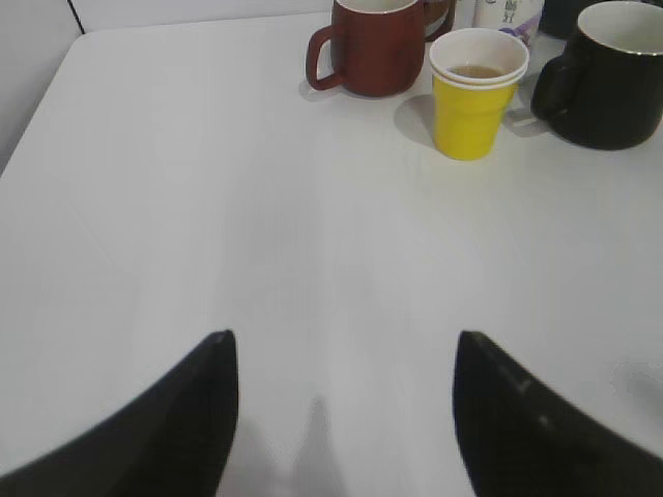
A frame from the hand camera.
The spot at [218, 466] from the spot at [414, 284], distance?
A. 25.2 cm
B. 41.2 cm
A
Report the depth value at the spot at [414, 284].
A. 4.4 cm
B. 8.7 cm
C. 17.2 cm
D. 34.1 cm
D
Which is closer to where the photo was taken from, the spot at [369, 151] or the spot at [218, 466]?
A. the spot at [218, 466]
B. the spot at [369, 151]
A
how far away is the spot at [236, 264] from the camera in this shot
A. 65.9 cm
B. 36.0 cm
B
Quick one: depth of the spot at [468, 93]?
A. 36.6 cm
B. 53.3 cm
A
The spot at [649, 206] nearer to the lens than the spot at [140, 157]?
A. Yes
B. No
A
